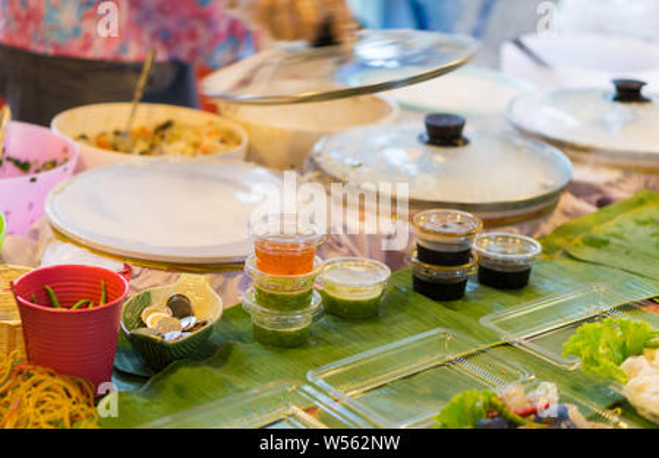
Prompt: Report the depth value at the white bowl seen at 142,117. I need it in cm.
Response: about 191.4 centimeters

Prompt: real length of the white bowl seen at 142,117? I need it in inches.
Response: about 11.4 inches

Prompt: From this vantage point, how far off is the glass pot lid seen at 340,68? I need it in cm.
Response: about 139.6 centimeters

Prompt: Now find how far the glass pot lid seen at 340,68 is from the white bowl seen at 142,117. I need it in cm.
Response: about 59.6 centimeters

